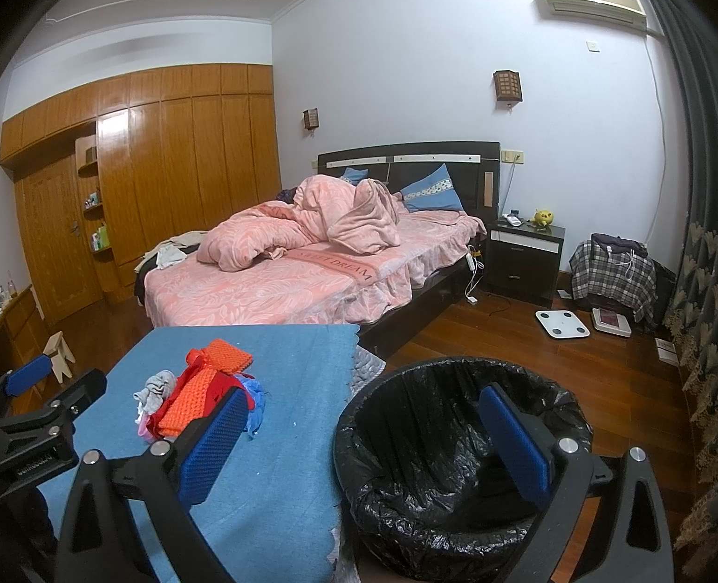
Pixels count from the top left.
**Question:** What's the depth of point (228, 79) in this frame?
(A) 7.99 meters (B) 4.52 meters (C) 2.56 meters (D) 14.10 meters
**Answer:** C

**Question:** Judge whether point (486, 115) lies more than 0.9 meters away from the camera.
(A) Yes (B) No
**Answer:** A

**Question:** Given point (482, 147) and point (439, 520), return the one closer to the camera.
(A) point (439, 520) (B) point (482, 147)
**Answer:** A

**Question:** Which sits closer to the camera, point (368, 94) or point (472, 83), in this frame?
(A) point (368, 94) (B) point (472, 83)
**Answer:** B

**Question:** Compute the norm of the vector from point (472, 83) to point (482, 147).
(A) 0.36 meters (B) 0.56 meters (C) 0.87 meters
**Answer:** B

**Question:** Please determine how far apart point (486, 115) and point (228, 79) are.
(A) 5.95 meters (B) 3.02 meters
**Answer:** B

**Question:** What is the depth value of point (127, 286)?
(A) 2.38 meters (B) 1.32 meters (C) 4.29 meters
**Answer:** A

**Question:** Roughly how far is point (439, 520) from point (127, 286) in the actual scene?
(A) 6.04 meters (B) 3.40 meters
**Answer:** B

